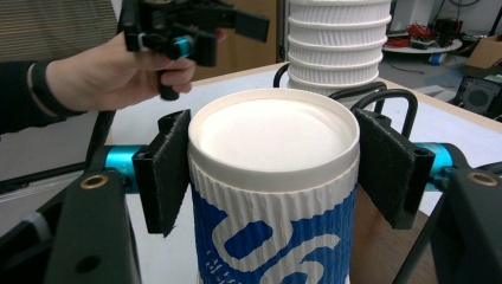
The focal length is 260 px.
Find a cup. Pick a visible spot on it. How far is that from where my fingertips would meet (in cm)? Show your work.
Where the fingertips would meet: at (271, 156), depth ≈ 11.2 cm
Cup: at (274, 136), depth ≈ 9.1 cm
Ahead = object depth - fingertip depth = 9.1 - 11.2 = -2.1 cm
Right of the fingertips ≈ -0.1 cm
Down from the fingertips ≈ -0.8 cm
Total distance = √(ahead² + right² + down²) = √((-2.1)² + (-0.1)² + (-0.8)²) = 2.2 cm
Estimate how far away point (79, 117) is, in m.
1.858
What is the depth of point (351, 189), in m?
0.085
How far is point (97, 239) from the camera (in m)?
0.051
